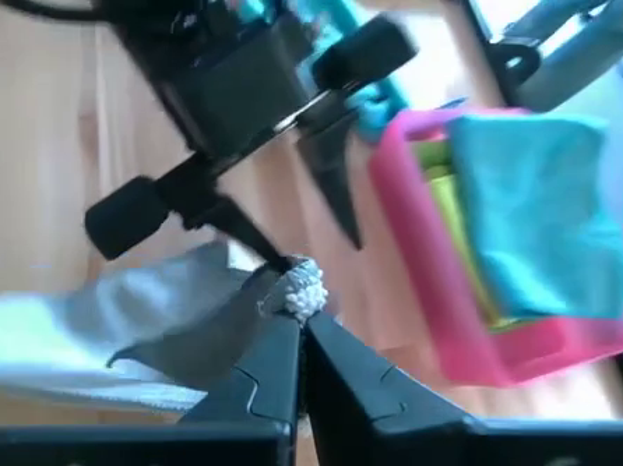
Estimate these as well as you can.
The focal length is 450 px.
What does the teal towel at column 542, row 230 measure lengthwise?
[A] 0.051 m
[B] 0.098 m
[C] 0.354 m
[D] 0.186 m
D
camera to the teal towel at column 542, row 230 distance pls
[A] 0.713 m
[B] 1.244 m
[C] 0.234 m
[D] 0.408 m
D
